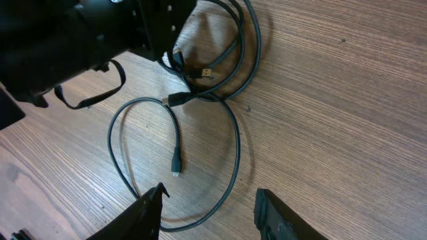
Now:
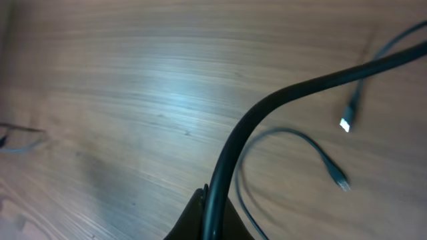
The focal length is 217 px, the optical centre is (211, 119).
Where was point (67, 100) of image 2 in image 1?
hidden
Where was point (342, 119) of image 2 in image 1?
out of view
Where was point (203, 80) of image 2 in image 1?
[287, 42]
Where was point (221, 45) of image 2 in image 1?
out of view
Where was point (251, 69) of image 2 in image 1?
[366, 38]
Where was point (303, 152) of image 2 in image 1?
[420, 168]
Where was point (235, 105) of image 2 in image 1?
[330, 86]
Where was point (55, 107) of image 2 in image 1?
hidden
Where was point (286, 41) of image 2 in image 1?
out of view
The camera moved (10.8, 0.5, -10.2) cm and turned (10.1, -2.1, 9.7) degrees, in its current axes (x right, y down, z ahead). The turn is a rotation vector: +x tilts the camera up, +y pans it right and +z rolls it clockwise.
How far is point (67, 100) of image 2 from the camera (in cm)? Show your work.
Match in image 1: hidden, so can't triangulate
Depth by eye ≈ 54.6 cm
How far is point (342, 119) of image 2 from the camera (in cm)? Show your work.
Match in image 1: out of view, so can't triangulate
Depth by eye ≈ 29.8 cm
